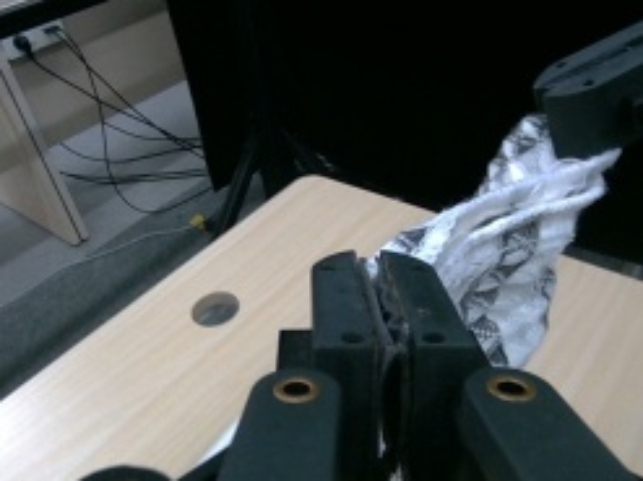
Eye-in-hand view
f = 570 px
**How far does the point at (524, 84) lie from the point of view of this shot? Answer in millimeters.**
1072

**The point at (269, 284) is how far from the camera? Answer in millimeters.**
583

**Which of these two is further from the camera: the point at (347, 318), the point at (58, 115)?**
point at (58, 115)

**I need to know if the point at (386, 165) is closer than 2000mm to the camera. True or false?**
True

